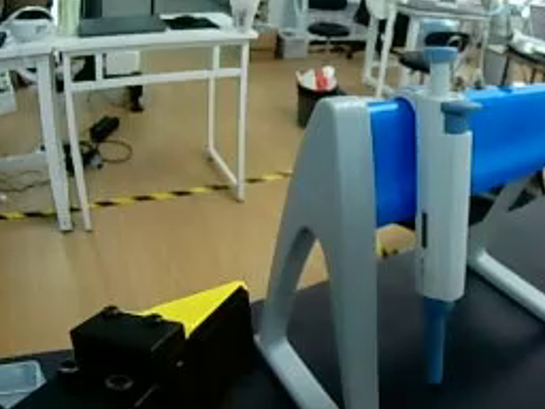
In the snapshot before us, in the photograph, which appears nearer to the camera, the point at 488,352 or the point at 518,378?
the point at 518,378

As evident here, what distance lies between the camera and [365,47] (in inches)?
178.23

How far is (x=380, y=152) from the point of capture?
234mm

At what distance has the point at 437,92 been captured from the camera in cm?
21.9

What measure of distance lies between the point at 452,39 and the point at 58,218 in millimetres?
2147

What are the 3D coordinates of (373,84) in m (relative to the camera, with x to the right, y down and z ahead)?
(0.808, -0.975, 3.508)

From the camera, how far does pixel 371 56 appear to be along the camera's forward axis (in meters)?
3.466

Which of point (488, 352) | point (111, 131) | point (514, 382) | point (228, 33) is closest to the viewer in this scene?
point (514, 382)

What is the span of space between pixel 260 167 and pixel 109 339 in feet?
7.413

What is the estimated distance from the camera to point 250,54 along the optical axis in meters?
4.039

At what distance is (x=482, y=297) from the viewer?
0.476m

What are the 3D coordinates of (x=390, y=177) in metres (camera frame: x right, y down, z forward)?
(0.064, -0.014, 0.241)

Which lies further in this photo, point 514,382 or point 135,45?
point 135,45

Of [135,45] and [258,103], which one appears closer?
[135,45]

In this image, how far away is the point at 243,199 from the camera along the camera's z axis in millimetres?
2078

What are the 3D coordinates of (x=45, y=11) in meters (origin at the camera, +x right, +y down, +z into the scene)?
(-0.951, -0.674, 1.517)

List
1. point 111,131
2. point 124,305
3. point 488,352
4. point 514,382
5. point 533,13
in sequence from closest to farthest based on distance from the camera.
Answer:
point 514,382 → point 488,352 → point 124,305 → point 533,13 → point 111,131

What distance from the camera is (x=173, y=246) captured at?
5.822 ft

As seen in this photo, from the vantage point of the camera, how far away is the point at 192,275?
1645 millimetres

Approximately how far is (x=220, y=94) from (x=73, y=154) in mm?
1750

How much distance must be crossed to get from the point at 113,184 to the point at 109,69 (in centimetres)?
112.4

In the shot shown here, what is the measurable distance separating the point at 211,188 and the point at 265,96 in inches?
50.30

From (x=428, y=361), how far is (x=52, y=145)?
163.9cm
